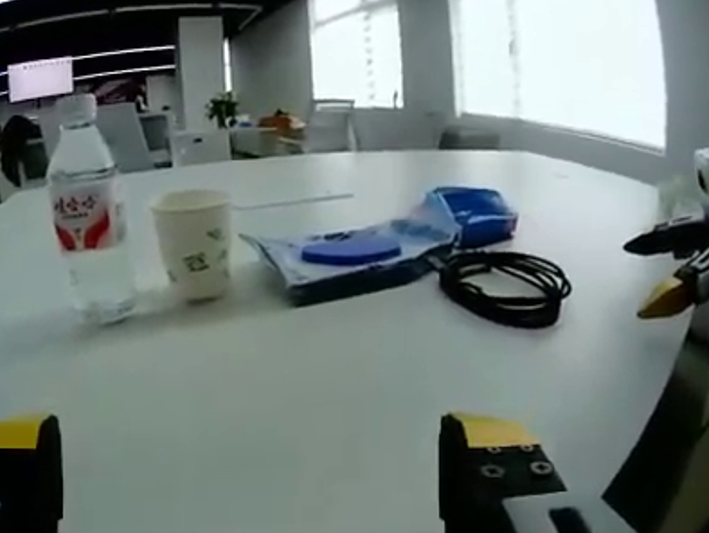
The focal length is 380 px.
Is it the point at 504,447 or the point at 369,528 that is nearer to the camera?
the point at 504,447

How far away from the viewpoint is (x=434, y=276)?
0.37 m

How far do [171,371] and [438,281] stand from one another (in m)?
0.25

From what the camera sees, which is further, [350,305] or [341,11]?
[341,11]

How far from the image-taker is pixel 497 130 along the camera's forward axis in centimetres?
249.5

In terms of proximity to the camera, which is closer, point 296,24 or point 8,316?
point 8,316

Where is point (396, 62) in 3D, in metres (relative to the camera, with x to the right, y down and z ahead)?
(0.490, -1.877, 3.224)

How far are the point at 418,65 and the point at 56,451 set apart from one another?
348.5cm

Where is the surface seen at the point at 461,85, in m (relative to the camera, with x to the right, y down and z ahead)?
(0.914, -1.370, 2.696)

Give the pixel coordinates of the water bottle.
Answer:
(89, 231)

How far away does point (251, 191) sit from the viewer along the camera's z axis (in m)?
0.70

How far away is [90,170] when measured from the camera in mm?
209

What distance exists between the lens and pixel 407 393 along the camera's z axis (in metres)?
0.22

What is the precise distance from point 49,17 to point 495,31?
17.037 feet

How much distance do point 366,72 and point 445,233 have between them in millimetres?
3732

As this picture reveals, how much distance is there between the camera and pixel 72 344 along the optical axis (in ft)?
0.73

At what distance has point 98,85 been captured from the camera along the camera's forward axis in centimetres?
418.7

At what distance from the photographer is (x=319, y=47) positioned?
164.55 inches
